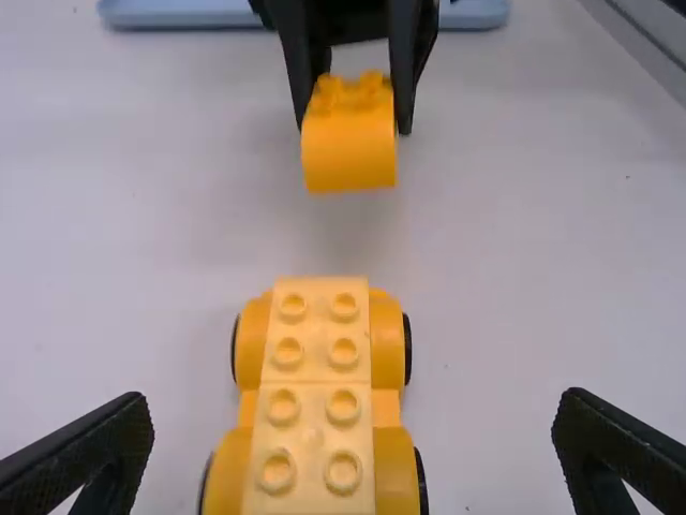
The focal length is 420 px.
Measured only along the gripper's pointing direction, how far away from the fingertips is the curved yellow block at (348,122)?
Approx. 3.2 in.
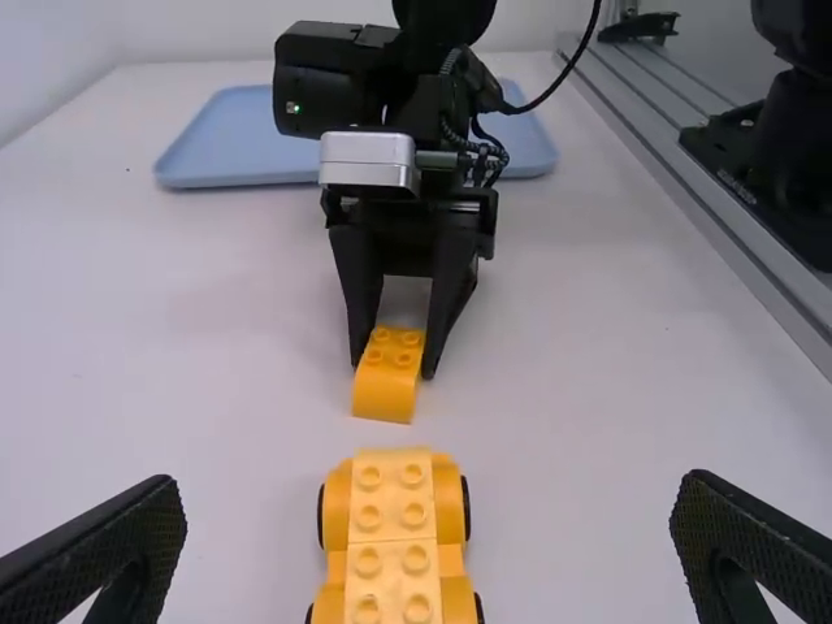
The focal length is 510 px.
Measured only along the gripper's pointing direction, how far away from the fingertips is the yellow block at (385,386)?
Approx. 5.8 in.
